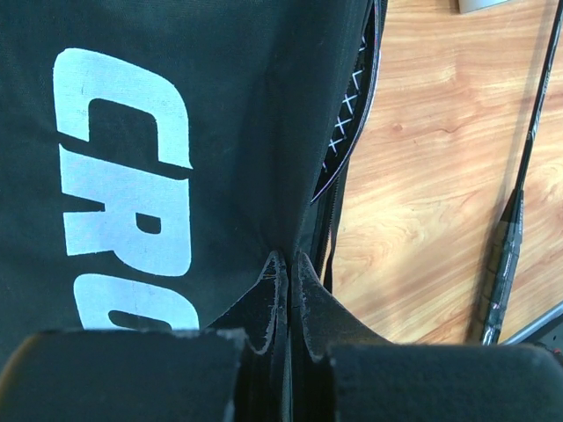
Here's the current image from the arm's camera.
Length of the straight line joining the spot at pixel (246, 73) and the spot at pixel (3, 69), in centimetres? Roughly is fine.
~10 cm

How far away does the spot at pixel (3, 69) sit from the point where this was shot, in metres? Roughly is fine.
0.16 m from the camera.

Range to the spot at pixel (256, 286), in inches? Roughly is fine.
About 4 in from the camera.

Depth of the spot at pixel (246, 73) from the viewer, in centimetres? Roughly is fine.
Close to 19 cm.

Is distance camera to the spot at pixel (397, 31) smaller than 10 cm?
nope

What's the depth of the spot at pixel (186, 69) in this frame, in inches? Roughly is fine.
Around 7 in.

